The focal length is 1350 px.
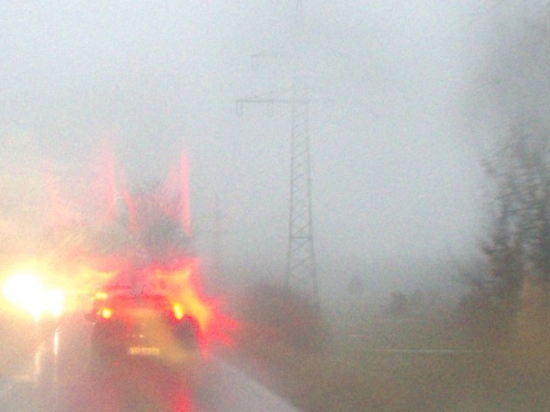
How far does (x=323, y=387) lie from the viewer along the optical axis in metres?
19.2

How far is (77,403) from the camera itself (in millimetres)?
20417

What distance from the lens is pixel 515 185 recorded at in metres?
22.9

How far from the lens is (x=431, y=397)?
17.3 metres

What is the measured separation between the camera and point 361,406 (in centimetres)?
1620

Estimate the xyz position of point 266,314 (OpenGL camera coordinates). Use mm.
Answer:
(-289, -3669, -48114)

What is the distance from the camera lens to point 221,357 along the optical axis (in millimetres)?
20746

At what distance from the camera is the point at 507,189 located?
22148mm

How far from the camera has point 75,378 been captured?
20257 mm

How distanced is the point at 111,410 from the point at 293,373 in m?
3.17

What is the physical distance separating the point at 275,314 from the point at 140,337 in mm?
27801

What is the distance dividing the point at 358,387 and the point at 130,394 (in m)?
3.53

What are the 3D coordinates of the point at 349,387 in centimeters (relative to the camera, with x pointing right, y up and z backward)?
(107, -251, -1962)

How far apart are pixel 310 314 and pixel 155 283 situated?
1077 inches

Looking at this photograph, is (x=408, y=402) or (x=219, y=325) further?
(x=219, y=325)

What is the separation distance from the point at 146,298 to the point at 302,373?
114 inches

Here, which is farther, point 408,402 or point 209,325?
point 209,325

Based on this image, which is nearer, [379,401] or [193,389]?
[379,401]

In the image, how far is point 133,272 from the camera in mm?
20640

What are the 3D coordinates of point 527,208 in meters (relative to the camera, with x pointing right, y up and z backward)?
(3.93, -0.05, -21.58)

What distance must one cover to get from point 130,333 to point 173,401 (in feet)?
3.96
